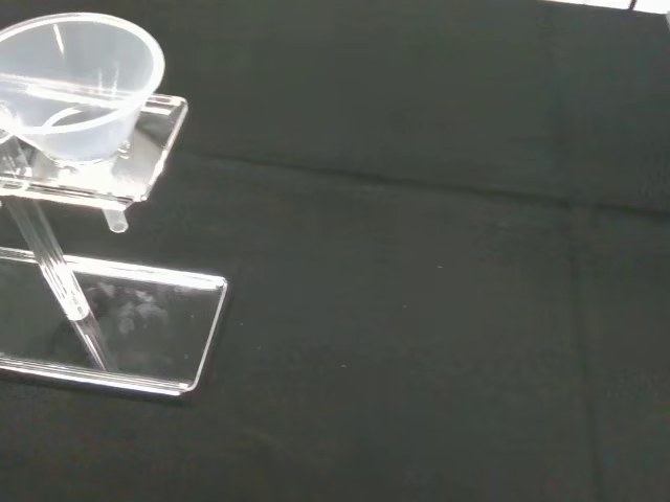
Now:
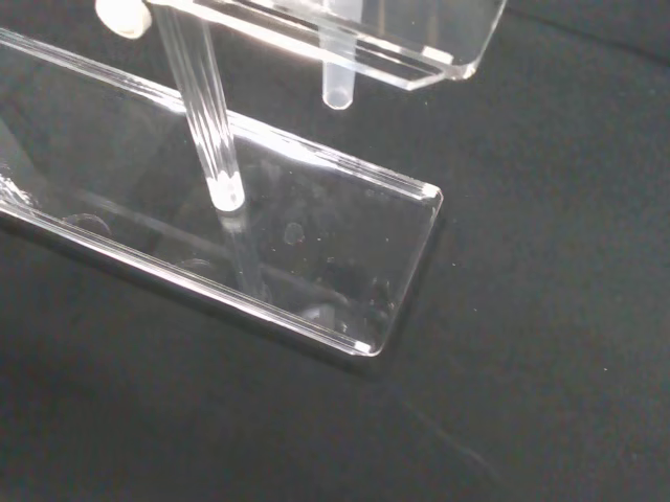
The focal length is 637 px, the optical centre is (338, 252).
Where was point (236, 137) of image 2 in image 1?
[75, 271]
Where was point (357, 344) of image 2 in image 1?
[179, 385]
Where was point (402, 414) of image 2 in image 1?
[215, 423]
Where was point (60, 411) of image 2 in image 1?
out of view
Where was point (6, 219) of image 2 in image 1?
out of view
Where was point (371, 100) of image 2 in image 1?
[172, 231]
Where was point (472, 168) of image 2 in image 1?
[246, 261]
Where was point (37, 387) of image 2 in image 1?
out of view
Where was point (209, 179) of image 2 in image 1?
[60, 300]
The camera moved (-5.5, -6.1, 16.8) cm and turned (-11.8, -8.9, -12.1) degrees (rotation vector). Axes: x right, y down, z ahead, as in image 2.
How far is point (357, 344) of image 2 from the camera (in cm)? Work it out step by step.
In image 1: (179, 385)
Lens distortion: small
With the camera's turn undone = (179, 385) rotated by (11.8, 8.9, 12.1) degrees = (273, 227)
Disparity in y = 227 - 344 = -117 px
Pixels from centre = 227 - 252 = -25 px
Depth = (focal length × move down - pixels from centre × move ahead) / disparity = (637 × (-6.1) - (-25) × 16.8) / (-117) = (-3885.7 - (-420)) / (-117) = -3465.7 / (-117) = 29.6 cm
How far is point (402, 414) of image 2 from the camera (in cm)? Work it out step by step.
In image 1: (215, 423)
Lens distortion: small
With the camera's turn undone = (215, 423) rotated by (11.8, 8.9, 12.1) degrees = (299, 269)
Disparity in y = 269 - 414 = -145 px
Pixels from centre = 269 - 252 = 17 px
Depth = (focal length × move down - pixels from centre × move ahead) / disparity = (637 × (-6.1) - 17 × 16.8) / (-145) = (-3885.7 - 285.6) / (-145) = -4171.3 / (-145) = 28.8 cm
